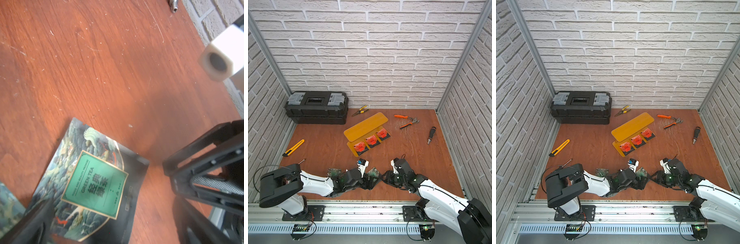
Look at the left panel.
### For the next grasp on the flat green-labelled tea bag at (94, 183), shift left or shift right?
Left

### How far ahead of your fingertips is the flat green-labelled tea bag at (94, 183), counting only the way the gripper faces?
Approx. 2.5 cm

